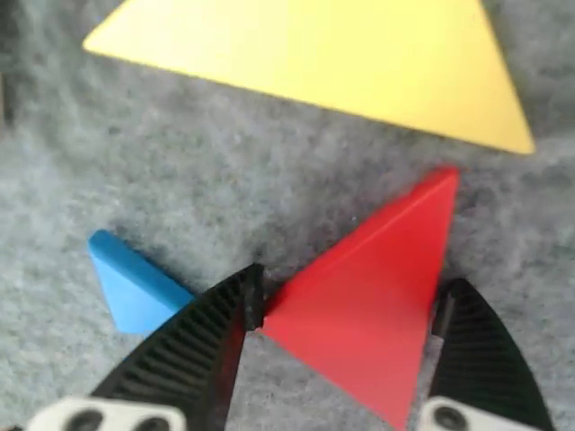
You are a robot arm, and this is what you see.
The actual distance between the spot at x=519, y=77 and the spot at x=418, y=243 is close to 1.7 inches.
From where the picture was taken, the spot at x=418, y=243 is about 4.0 inches away.
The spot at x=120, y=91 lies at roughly 3.8 inches from the camera.
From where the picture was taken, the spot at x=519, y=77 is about 3.3 inches away.
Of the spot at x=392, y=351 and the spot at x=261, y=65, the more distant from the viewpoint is the spot at x=392, y=351.
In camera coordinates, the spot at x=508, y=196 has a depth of 3.9 inches.
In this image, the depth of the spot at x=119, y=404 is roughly 2.9 inches.
